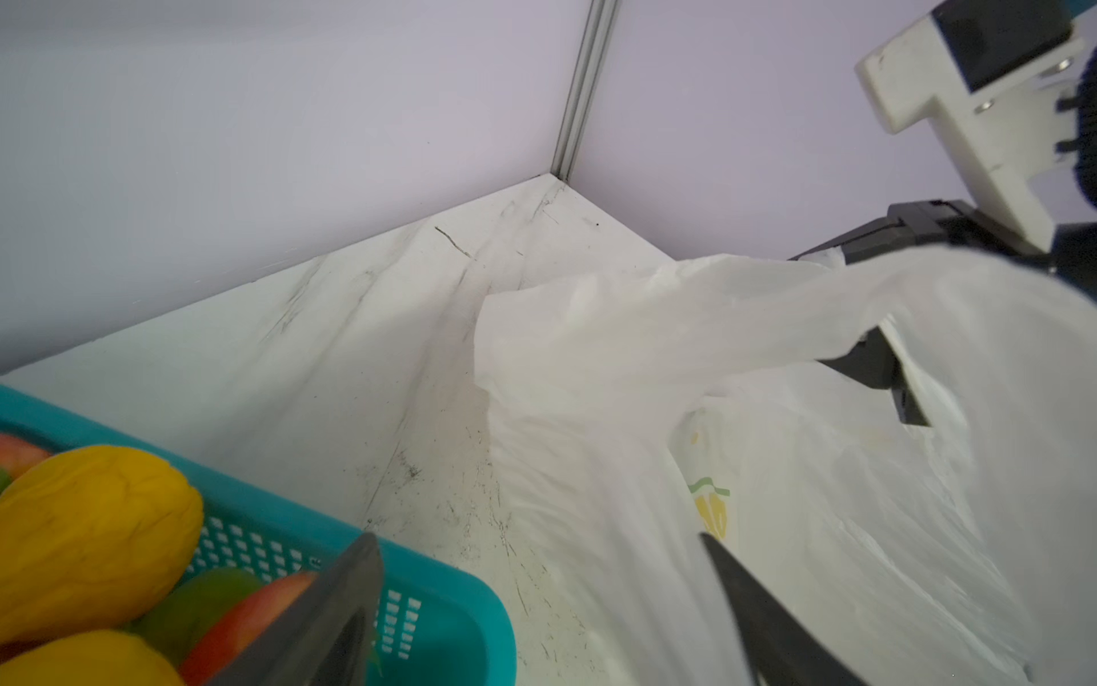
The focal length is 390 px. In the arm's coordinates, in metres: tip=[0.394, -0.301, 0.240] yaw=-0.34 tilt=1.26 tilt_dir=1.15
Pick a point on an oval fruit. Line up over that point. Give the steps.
Oval fruit: at (100, 515)
Where the gripper would land: (477, 649)
Error right in the image ≈ -0.148 m
Error up in the image ≈ 0.028 m
Image right, in the arm's axes = (cos(yaw), sin(yaw)) = (cos(-0.34), sin(-0.34)) = (0.943, -0.333)
Image up, in the arm's axes = (-sin(yaw), cos(yaw)) = (0.333, 0.943)
Move = error right × image right + error up × image up = -0.148 × (0.943, -0.333) + 0.028 × (0.333, 0.943) = (-0.130, 0.076) m
Target = tip + move = (0.394, -0.301) + (-0.130, 0.076) = (0.264, -0.225) m
Length of the move = √((-0.130)² + 0.076²) = 0.151 m
Lined up to begin with (within 0.02 m)? 0.151 ≥ 0.02, so no
